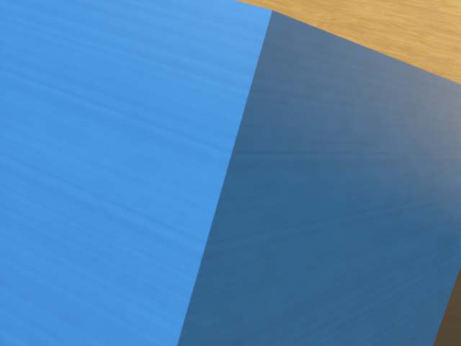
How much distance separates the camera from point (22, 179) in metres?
0.164

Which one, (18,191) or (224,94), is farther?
(18,191)

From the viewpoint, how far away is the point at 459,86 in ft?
0.901

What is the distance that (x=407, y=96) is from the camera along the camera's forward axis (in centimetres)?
22.2

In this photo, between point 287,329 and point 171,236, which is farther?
point 287,329

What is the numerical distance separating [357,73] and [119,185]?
0.066 m

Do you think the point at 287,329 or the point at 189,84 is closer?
the point at 189,84

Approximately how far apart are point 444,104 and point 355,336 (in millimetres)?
88

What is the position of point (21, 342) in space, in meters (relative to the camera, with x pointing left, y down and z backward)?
(0.046, 0.037, -0.165)

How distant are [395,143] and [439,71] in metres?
2.605

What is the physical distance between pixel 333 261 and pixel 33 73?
100mm

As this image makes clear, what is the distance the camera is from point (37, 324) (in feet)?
0.535

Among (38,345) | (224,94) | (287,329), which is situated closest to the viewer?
(224,94)

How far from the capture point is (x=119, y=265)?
15.2 centimetres

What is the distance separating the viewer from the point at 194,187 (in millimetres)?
143

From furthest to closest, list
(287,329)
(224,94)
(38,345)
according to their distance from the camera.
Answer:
(287,329) > (38,345) > (224,94)

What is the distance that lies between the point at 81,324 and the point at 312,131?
0.066 metres

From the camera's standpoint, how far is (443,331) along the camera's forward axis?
0.723m

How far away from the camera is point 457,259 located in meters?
0.395

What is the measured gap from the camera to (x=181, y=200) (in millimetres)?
145

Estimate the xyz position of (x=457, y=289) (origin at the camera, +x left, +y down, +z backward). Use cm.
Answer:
(-27.5, 14.1, -90.4)

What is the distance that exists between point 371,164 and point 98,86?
92 millimetres

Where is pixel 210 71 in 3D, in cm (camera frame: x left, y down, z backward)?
(0.4, -1.9, -14.1)
